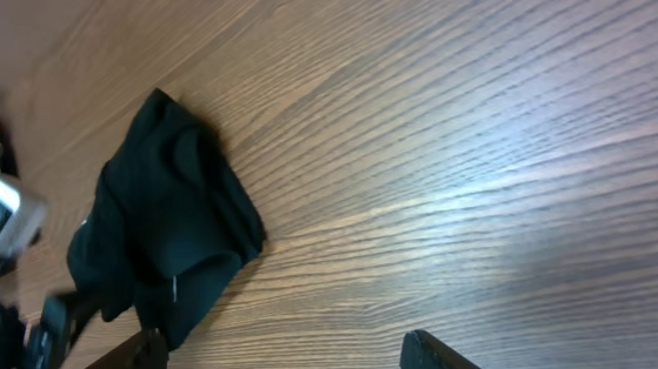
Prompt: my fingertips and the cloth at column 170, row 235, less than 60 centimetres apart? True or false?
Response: true

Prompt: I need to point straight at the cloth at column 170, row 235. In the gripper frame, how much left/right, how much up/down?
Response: 11.4 centimetres to the left, then 11.1 centimetres down

